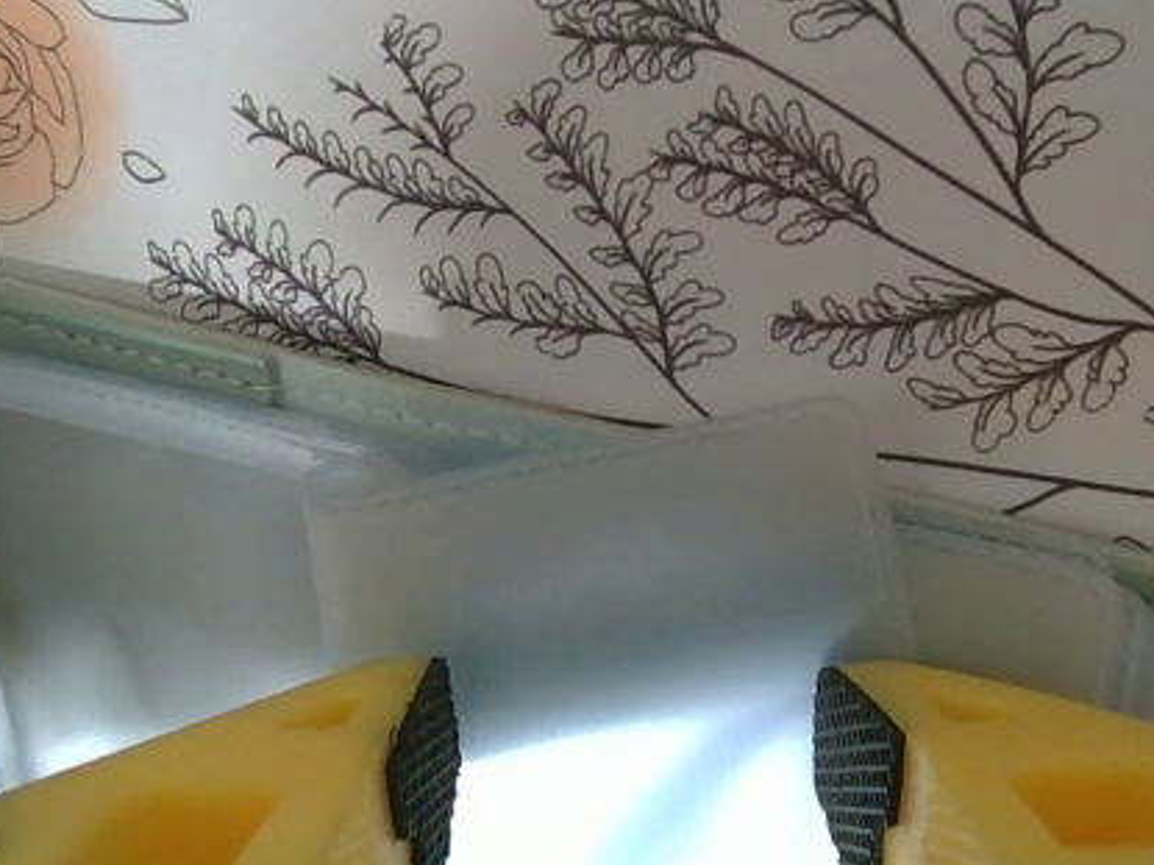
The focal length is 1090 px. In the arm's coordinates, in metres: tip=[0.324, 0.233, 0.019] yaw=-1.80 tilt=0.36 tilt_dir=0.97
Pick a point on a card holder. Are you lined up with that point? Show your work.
Card holder: pixel (18, 318)
Where the gripper would land: (662, 678)
Offset right in the picture ≈ -0.070 m
Offset up in the picture ≈ 0.027 m
Picture right, in the arm's axes = (cos(yaw), sin(yaw)) = (cos(-1.80), sin(-1.80)) = (-0.227, -0.974)
Picture up, in the arm's axes = (-sin(yaw), cos(yaw)) = (0.974, -0.227)
Move = offset right × picture right + offset up × picture up = -0.070 × (-0.227, -0.974) + 0.027 × (0.974, -0.227) = (0.042, 0.062) m
Goal = tip + move = (0.324, 0.233) + (0.042, 0.062) = (0.366, 0.295) m
Distance to move = √(0.042² + 0.062²) = 0.075 m
Lined up (within 0.02 m)? 0.075 ≥ 0.02, so no
